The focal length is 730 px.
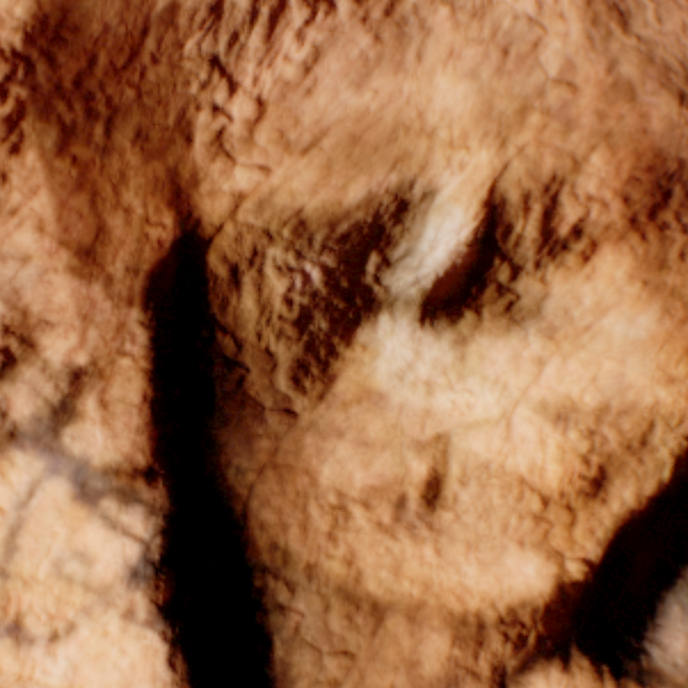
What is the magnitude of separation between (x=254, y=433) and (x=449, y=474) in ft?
2.36

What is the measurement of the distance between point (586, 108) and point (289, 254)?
1036 mm

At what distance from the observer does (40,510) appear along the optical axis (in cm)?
203

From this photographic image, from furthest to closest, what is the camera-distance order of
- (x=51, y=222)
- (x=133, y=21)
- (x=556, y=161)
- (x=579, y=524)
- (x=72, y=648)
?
(x=579, y=524), (x=556, y=161), (x=133, y=21), (x=51, y=222), (x=72, y=648)

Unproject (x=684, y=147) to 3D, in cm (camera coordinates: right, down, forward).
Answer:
(107, -62, 270)

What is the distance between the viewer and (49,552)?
2.01 metres

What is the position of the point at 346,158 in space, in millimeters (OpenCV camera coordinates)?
(-16, -610, 2582)

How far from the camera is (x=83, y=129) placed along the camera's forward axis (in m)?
2.28

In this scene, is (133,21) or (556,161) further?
(556,161)

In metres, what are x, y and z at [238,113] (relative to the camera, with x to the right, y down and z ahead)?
(-0.37, -0.76, 2.50)

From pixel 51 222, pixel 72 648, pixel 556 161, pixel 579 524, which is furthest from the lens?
pixel 579 524

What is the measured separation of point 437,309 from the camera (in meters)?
2.73

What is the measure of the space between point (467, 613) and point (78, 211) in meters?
1.88

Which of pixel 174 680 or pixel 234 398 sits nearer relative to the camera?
pixel 174 680

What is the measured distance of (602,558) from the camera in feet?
9.33

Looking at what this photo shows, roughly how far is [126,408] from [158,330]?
29 cm

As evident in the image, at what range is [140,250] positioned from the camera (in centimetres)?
235

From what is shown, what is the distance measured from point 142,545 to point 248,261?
3.40 ft

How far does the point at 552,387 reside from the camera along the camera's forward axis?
9.22ft

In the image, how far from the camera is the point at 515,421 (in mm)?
2759

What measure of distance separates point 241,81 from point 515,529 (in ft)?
5.95

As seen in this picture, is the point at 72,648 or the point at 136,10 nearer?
the point at 72,648

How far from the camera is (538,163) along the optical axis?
8.65 ft
